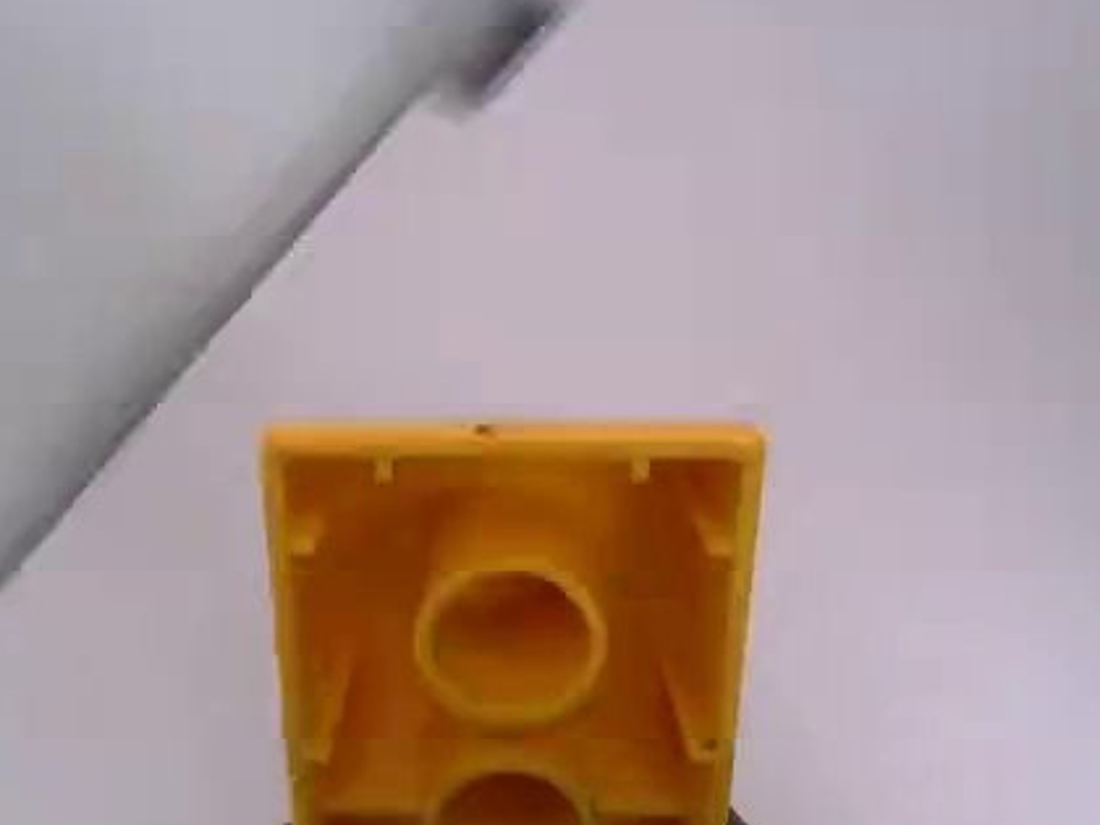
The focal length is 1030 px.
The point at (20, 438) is 2.4 centimetres above the work surface.
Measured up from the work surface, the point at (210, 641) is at 0.0 centimetres.
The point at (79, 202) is 7.6 centimetres above the work surface.
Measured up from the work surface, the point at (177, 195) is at 4.3 centimetres.
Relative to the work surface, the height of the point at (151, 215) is 4.7 centimetres.
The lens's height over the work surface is 34.9 centimetres.
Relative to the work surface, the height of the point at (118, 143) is 8.0 centimetres.
